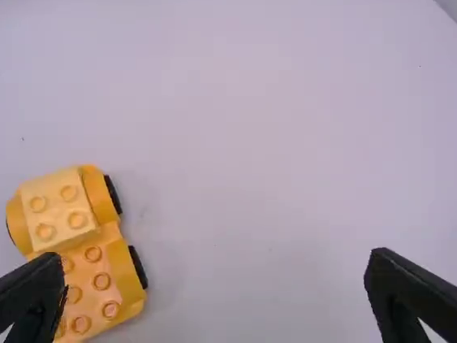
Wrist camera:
the yellow car near (64, 212) ahead of fingertips along the gripper's pointing direction: 2.7 inches
the yellow car near (64, 212) lateral displacement from the gripper axis: left: 3.2 inches
